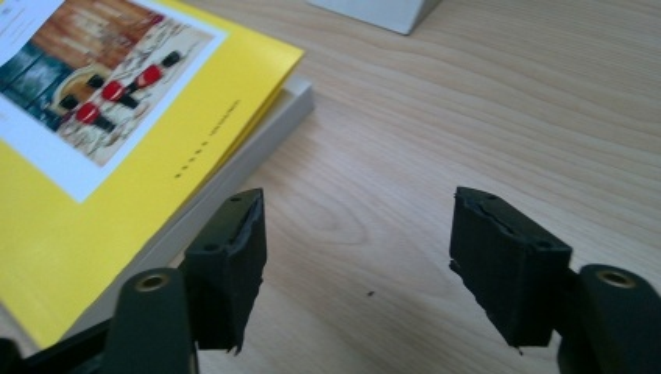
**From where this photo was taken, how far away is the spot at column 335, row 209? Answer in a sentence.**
The spot at column 335, row 209 is at a depth of 147 mm.

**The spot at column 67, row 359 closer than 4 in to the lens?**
Yep.

